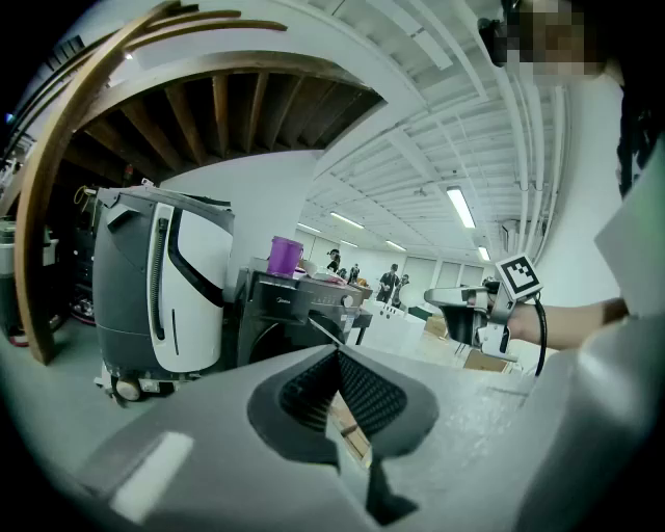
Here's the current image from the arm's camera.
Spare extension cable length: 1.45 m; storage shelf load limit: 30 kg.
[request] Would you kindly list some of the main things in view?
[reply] In view are a wooden staircase, a large grey and white machine, a dark appliance with a container on top, ceiling lights, a gripper with a square marker, and some people in the background.
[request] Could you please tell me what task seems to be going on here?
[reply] Someone seems to be working with hand-held grippers in a large indoor space, though the exact task isn't clear.
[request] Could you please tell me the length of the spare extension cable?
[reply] It is 1.45 m.
[request] From the viewpoint of this shot, is the surface at x=390, y=253 under 4m away? Answer yes or no.
[reply] no
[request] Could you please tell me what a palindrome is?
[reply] A palindrome is a word or phrase that reads the same forwards and backwards, such as "level".
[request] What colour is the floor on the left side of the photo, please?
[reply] The floor on the left looks grey-green.
[request] Give me the range from the camera to the purple cup located at x=286, y=254. Measure in metres.
[reply] It's roughly 0.72m from the lens.
